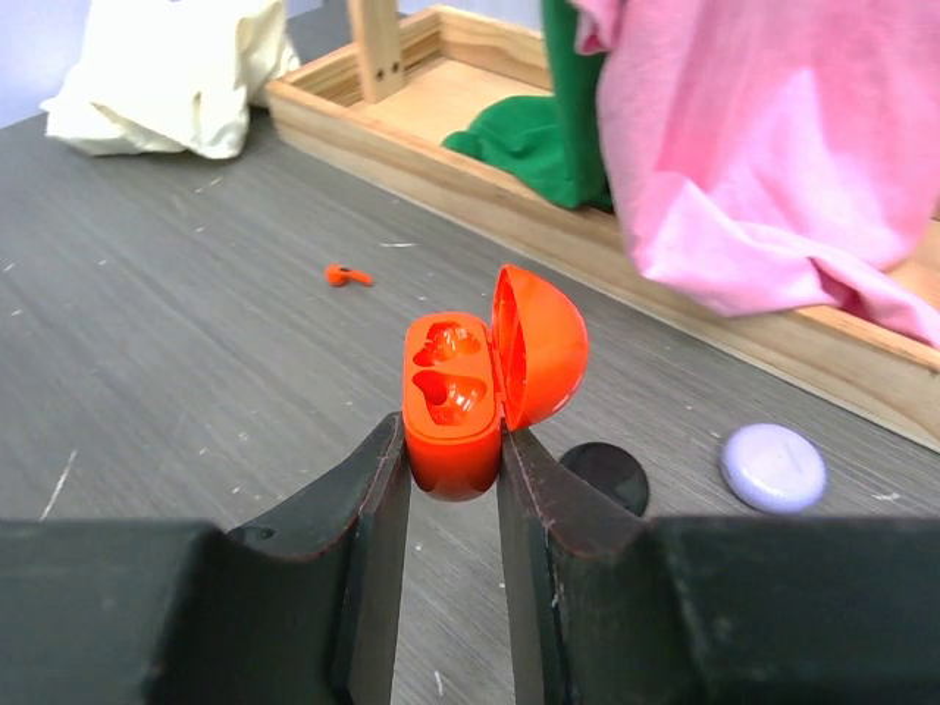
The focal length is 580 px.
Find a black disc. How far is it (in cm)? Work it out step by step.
Pixel: (605, 473)
Endpoints: (577, 446), (648, 496)
Apparent size = sqrt((648 - 577)^2 + (496 - 446)^2) = 87 px
Real size ≈ 4.2 cm
Distance = focal length * real size / apparent size = 580 * 4.2 / 87 = 28.0 cm
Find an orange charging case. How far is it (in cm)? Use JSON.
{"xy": [458, 394], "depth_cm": 12.7}
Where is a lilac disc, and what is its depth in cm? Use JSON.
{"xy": [773, 467], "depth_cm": 28.8}
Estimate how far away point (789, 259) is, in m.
0.308
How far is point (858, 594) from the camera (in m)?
0.031
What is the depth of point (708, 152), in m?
0.331
